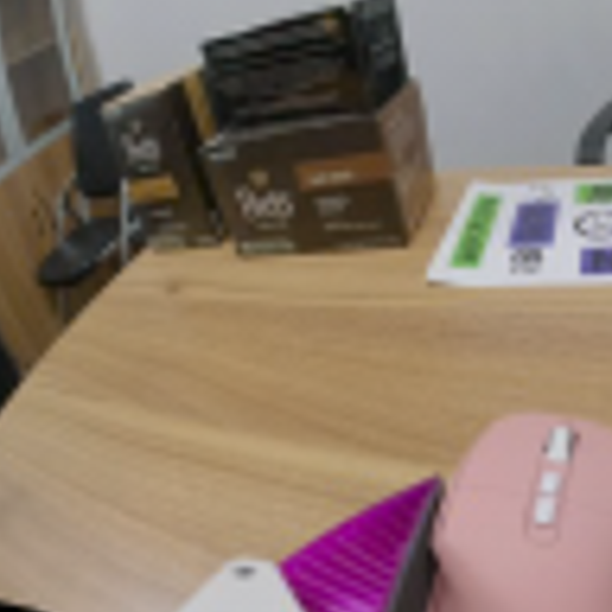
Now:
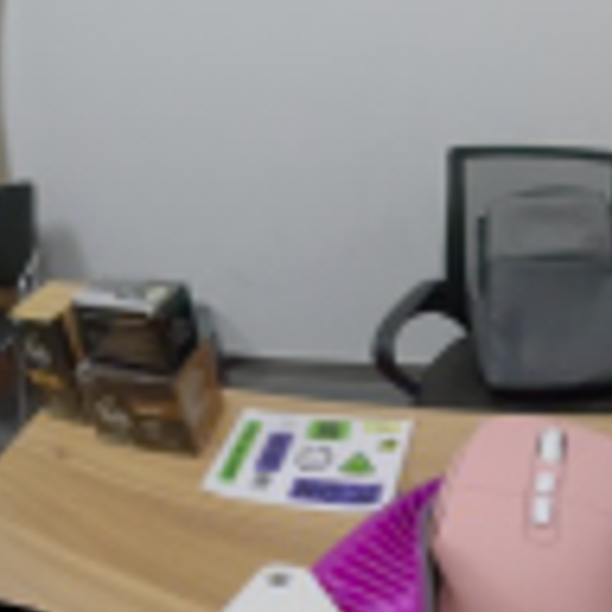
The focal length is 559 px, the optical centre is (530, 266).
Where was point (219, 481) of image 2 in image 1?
[455, 269]
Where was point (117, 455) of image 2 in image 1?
[271, 269]
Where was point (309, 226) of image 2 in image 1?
[458, 73]
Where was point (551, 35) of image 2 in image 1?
out of view
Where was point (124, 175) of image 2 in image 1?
hidden
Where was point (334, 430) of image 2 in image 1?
out of view
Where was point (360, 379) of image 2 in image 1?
hidden
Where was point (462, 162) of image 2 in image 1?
out of view
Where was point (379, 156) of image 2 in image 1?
out of view
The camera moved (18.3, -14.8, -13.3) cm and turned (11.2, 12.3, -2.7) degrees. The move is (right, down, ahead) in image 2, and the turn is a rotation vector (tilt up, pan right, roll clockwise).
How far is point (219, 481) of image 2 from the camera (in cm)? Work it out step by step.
In image 1: (455, 269)
Lens distortion: too large to triangulate
Estimated depth ~ 45.6 cm
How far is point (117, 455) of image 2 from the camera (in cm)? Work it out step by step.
In image 1: (271, 269)
Lens distortion: too large to triangulate
Estimated depth ~ 45.7 cm
